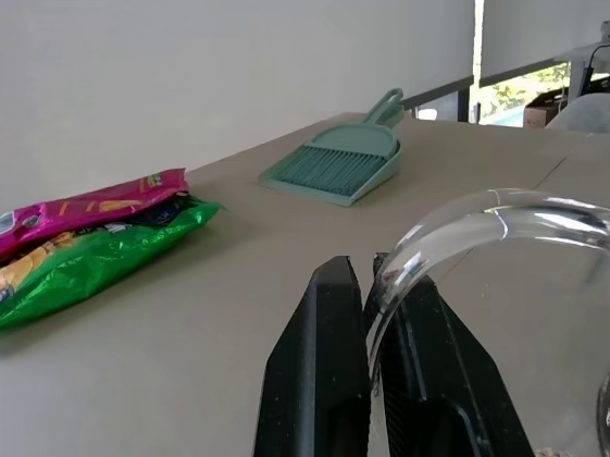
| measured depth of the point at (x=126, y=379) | 25 cm. |
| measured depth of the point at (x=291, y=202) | 45 cm. |
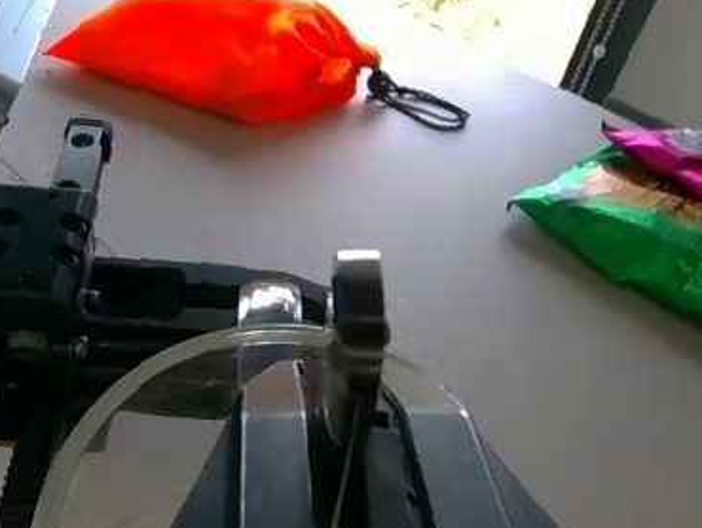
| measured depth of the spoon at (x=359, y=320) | 7 cm. |
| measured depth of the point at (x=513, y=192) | 50 cm. |
